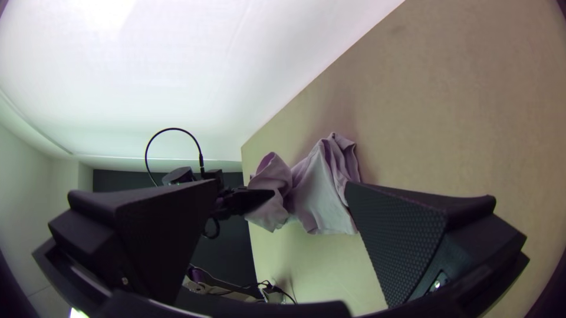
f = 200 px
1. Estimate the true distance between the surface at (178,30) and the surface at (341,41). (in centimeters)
33.3 centimetres
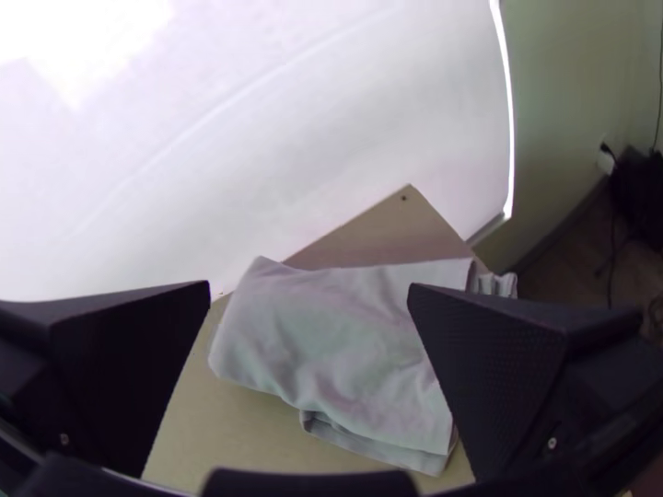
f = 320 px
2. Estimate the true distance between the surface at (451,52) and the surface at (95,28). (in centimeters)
44.1 centimetres
